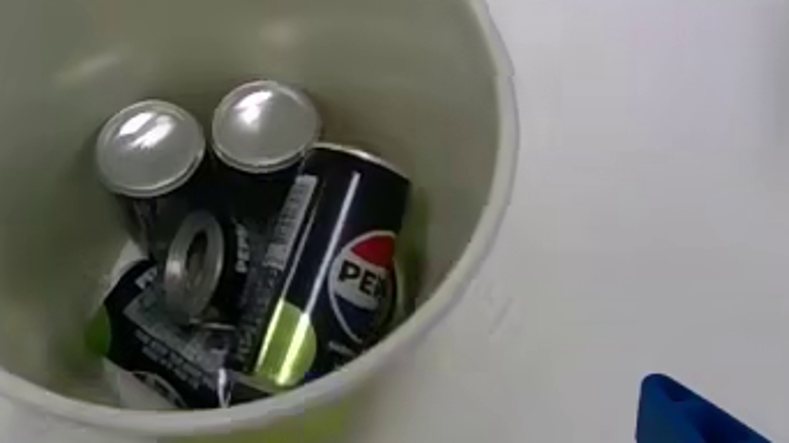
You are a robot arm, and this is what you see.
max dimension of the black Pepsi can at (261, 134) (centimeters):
6
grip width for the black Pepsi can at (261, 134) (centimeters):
4
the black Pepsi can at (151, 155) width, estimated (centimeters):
4
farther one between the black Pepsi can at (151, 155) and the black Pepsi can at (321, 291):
black Pepsi can at (151, 155)
